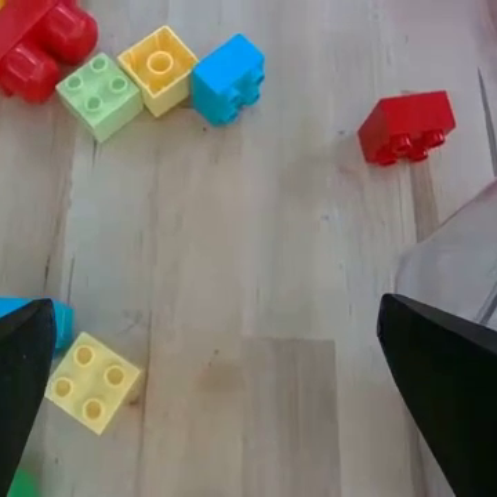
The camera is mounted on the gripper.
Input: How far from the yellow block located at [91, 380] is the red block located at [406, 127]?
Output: 181 millimeters
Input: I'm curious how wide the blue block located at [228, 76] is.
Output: 44 millimeters
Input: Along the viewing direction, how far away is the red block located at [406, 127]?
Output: 206 millimeters
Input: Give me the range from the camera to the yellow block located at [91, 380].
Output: 192 millimeters
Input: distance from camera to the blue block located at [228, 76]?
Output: 215 millimeters
